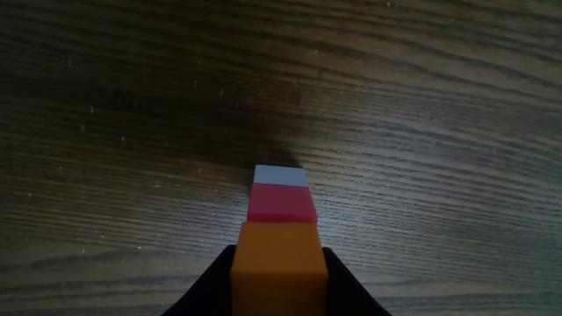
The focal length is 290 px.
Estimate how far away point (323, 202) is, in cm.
15.9
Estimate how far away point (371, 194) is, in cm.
15.8
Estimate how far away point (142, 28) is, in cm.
13.2
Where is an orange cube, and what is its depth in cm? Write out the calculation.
Position in the image: (277, 271)
Endpoints: (231, 269), (326, 269)
Size in pixels = 326 − 231 = 95 px
Physical size ≈ 2.6 cm
Distance from the camera = focal length × physical size / size in pixels = 290 × 2.6 / 95 = 7.9 cm
